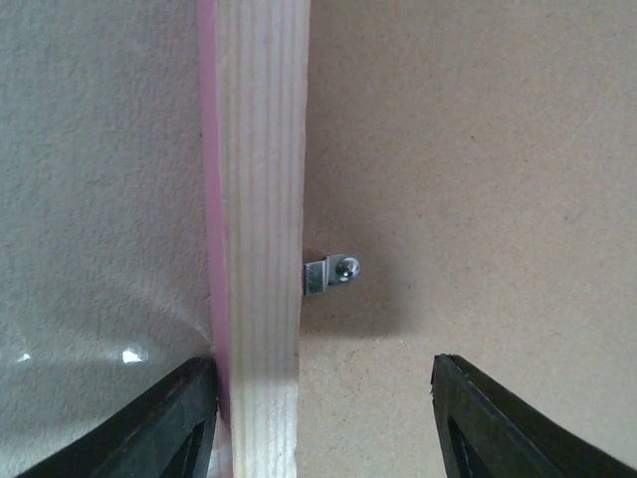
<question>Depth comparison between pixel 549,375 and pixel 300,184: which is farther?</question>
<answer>Pixel 549,375</answer>
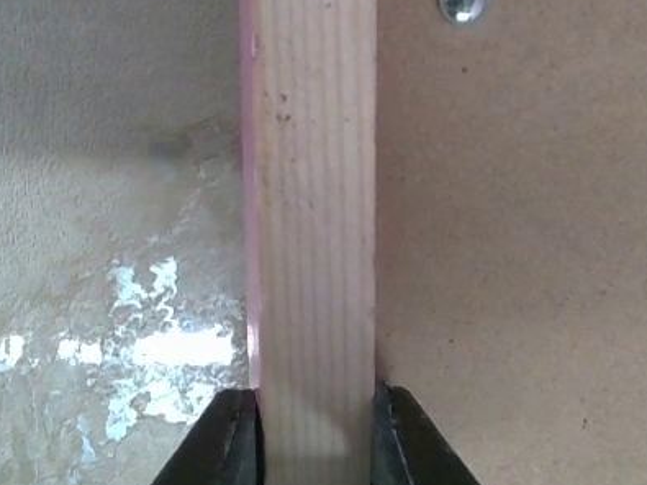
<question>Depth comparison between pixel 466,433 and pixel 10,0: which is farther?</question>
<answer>Pixel 466,433</answer>
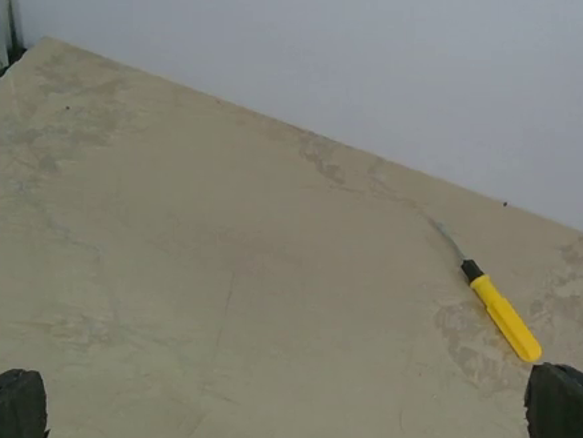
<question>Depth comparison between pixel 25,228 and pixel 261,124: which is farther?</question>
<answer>Pixel 261,124</answer>
